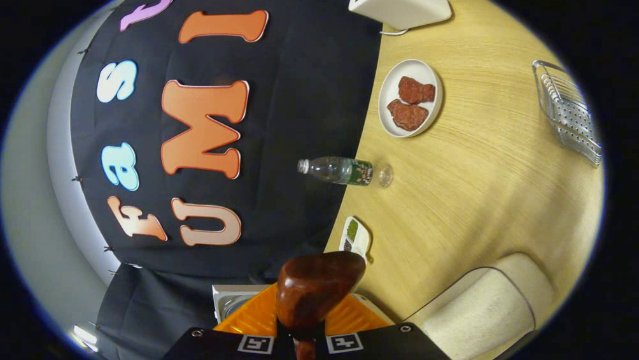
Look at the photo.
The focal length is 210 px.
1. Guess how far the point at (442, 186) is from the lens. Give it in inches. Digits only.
13.0
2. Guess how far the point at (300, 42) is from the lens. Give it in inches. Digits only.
20.0
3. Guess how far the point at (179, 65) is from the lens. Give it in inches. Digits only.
17.8
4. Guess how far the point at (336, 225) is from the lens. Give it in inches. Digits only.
33.6
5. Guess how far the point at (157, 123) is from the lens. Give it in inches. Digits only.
21.0
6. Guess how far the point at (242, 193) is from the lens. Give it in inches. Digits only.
29.8
